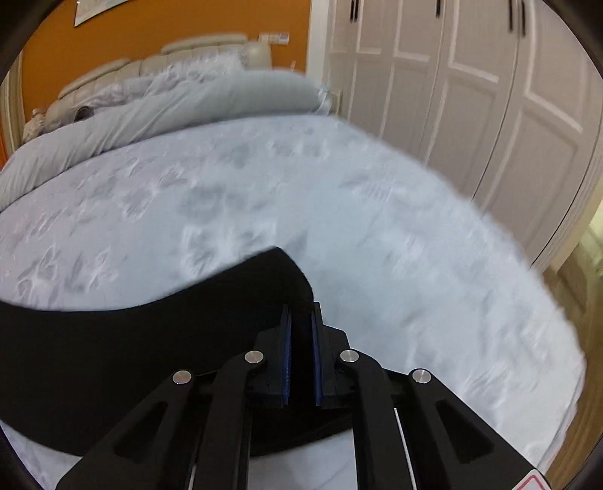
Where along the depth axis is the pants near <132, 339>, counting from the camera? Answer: 14.1 cm
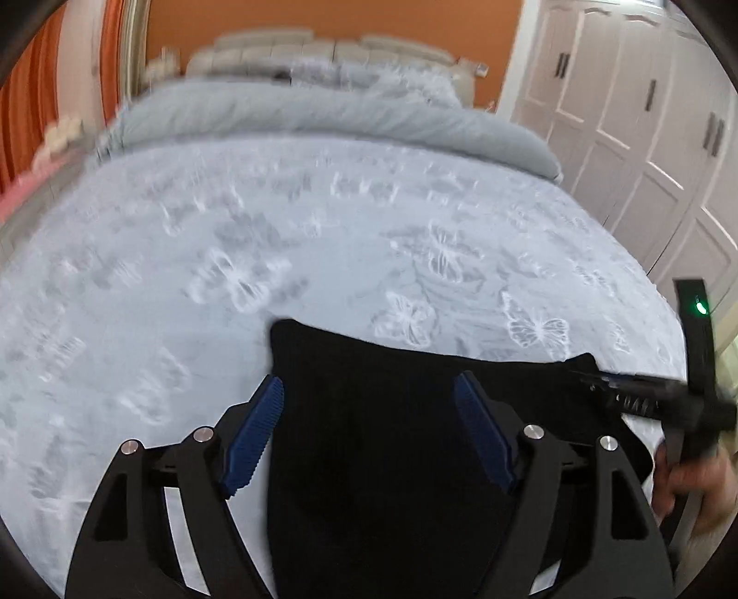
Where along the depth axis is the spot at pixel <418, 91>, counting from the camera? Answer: 105.0 cm
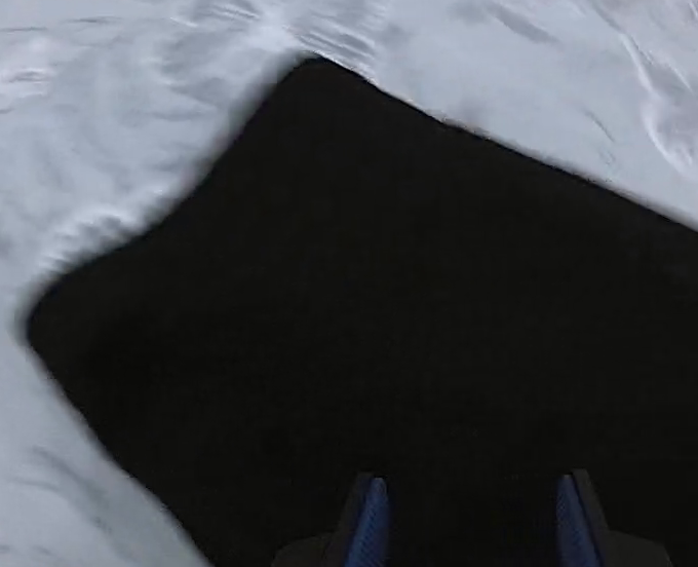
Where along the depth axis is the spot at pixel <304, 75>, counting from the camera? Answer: 28.7 cm
